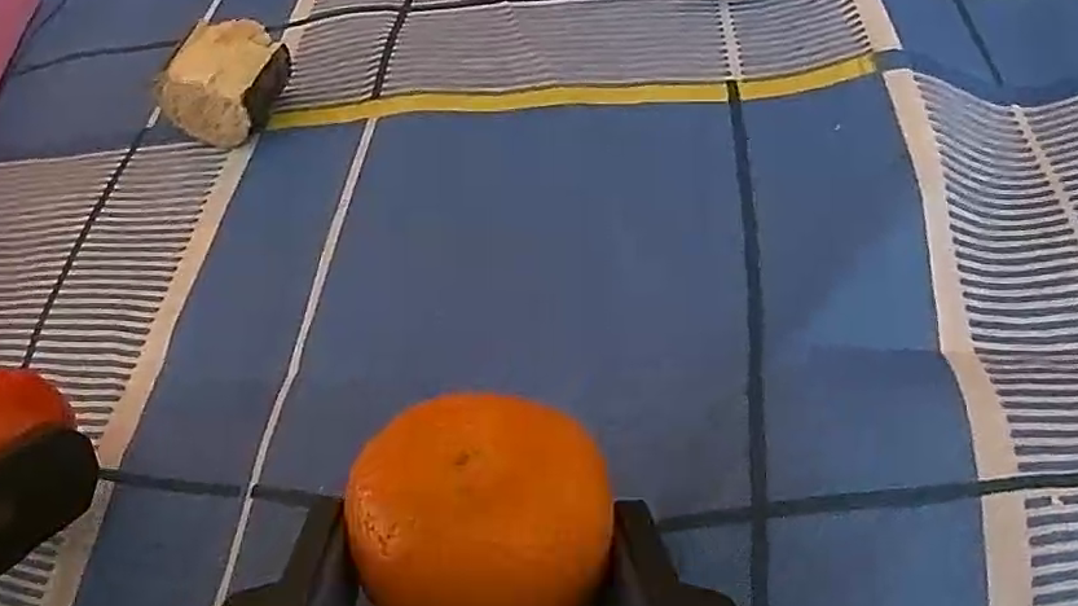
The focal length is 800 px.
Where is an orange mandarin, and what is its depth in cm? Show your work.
Pixel: (480, 518)
Opposite edges: (344, 523), (615, 523)
Size in pixels = 615 - 344 = 271 px
Actual size ≈ 3.7 cm
Distance from the camera = focal length * actual size / size in pixels = 800 * 3.7 / 271 = 10.9 cm
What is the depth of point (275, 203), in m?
0.192
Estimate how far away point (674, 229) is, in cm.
16.1
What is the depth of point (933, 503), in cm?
11.2
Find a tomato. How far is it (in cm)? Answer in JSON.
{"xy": [0, 420], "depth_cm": 12.8}
